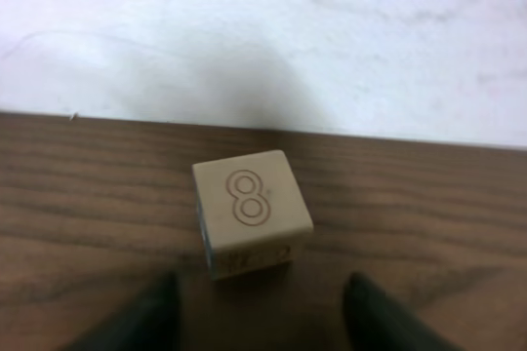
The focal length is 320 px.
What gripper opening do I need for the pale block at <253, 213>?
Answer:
Probably around 1.2 in.
